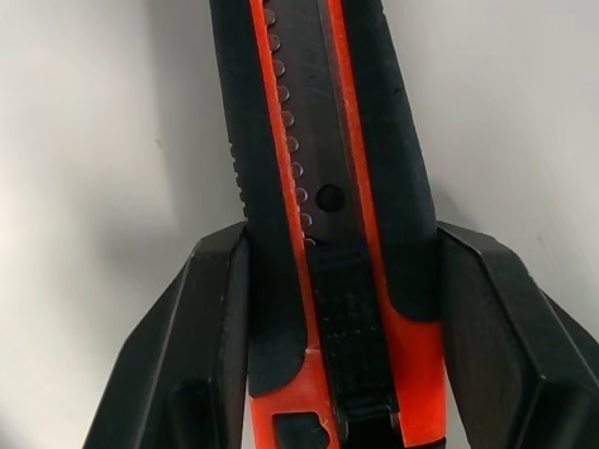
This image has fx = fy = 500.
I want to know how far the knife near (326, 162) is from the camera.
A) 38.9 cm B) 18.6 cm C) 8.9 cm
C
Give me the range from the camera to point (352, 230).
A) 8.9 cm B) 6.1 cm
A
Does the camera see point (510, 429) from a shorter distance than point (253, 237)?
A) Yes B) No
A
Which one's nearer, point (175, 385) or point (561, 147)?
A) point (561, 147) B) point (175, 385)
B
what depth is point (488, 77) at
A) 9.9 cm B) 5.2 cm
A
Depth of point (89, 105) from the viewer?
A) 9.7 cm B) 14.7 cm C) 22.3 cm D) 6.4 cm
A
